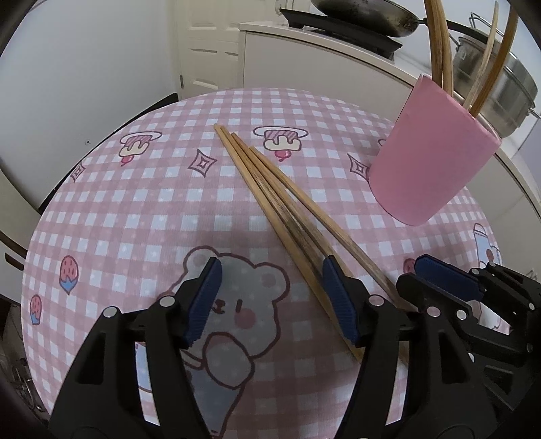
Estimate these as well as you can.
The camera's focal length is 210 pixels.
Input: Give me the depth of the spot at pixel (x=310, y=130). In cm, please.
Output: 20.8 cm
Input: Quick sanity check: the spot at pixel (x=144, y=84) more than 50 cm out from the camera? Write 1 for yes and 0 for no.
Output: 1
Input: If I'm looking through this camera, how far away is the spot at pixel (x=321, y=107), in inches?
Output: 9.4 in
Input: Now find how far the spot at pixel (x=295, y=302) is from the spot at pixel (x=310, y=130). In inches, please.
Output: 6.6 in
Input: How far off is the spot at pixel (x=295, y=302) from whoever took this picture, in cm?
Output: 11.7 cm
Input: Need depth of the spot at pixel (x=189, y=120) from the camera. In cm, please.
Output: 20.3 cm
